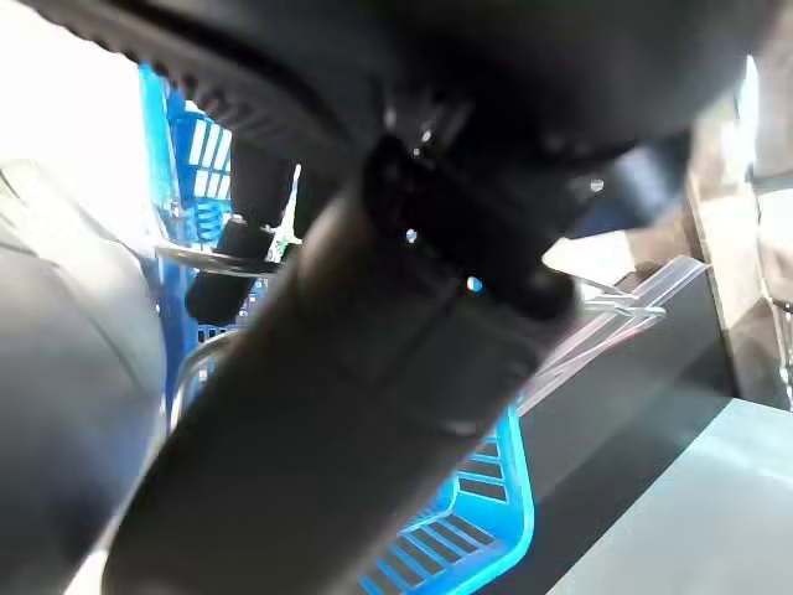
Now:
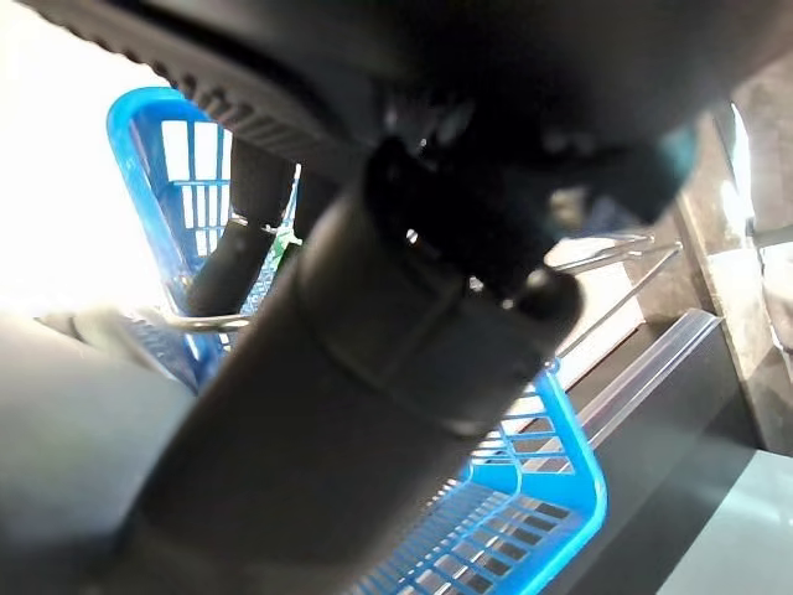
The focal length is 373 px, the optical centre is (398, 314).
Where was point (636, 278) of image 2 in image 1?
hidden
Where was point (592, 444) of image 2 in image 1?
hidden
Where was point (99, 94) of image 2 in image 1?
out of view
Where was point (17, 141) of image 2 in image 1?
out of view
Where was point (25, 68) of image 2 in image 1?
out of view
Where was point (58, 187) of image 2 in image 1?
out of view
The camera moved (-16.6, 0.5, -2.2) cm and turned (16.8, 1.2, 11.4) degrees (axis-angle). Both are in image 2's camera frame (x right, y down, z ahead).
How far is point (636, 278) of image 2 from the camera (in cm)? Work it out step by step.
In image 1: hidden, so can't triangulate
Estimated depth ≈ 79.0 cm
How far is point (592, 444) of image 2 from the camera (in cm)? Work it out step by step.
In image 1: hidden, so can't triangulate
Estimated depth ≈ 55.3 cm
